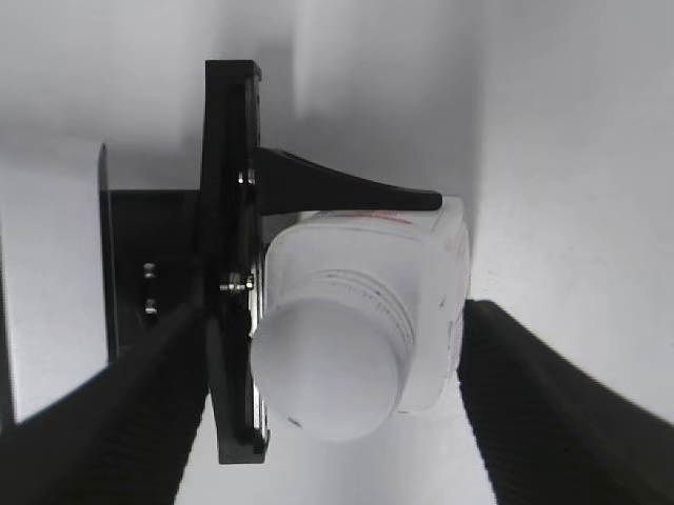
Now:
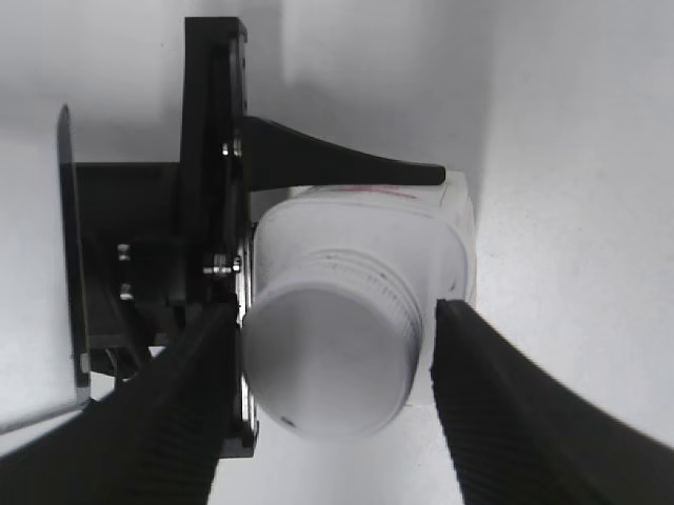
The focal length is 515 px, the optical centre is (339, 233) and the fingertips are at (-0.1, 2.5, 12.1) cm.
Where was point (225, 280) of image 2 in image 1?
[239, 296]
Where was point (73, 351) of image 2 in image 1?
[107, 359]
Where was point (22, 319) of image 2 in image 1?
[65, 328]
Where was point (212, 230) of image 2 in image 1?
[227, 251]
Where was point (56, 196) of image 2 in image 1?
[96, 221]
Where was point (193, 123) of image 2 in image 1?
[212, 154]
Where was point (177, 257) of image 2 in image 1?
[196, 275]
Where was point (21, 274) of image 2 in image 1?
[65, 289]
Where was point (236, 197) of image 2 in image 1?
[249, 220]
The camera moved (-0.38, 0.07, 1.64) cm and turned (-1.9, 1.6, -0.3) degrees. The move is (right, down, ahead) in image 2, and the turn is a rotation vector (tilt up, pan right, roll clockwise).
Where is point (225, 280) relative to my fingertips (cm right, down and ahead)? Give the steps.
In image 1: (239, 296)
Lens distortion: small
Without the rotation = (239, 296) rotated by (1.9, -1.6, 0.3) degrees = (224, 278)
Shift in y = 278 − 280 = -2 px, too small to triangulate
Estimated depth ≈ 17.6 cm
Right of the camera = (x − centre x) × depth ÷ focal length = (225 − 339) × 17.6 ÷ 515 = -3.9 cm
Down from the camera = (y − centre y) × depth ÷ focal length = (280 − 233) × 17.6 ÷ 515 = 1.6 cm
From the fingertips = (right, down, depth) − fingertips = (-3.9, 1.6, 17.6) − (-0.1, 2.5, 12.1) = (-3.8, -0.9, 5.5) cm
Between the fingers? no
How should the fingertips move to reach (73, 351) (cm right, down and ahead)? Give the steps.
In image 1: (107, 359)
Lens distortion: small
Without the rotation = (107, 359) rotated by (1.9, -1.6, 0.3) degrees = (91, 341)
Shift in x = 91 − 73 = 18 px
Pixels from centre = 91 − 339 = -248 px
Depth = (focal length × move right − pixels from centre × move ahead) ÷ shift = (515 × (-0.38) − (-248) × 1.64) ÷ 18 = (-195.7 − (-406.72)) ÷ 18 = 211.02 ÷ 18 = 11.7 cm
Right of the camera = (x − centre x) × depth ÷ focal length = (73 − 339) × 11.7 ÷ 515 = -6.0 cm
Down from the camera = (y − centre y) × depth ÷ focal length = (351 − 233) × 11.7 ÷ 515 = 2.7 cm
From the fingertips = (right, down, depth) − fingertips = (-6.0, 2.7, 11.7) − (-0.1, 2.5, 12.1) = (-5.9, 0.2, -0.4) cm
Between the fingers? no
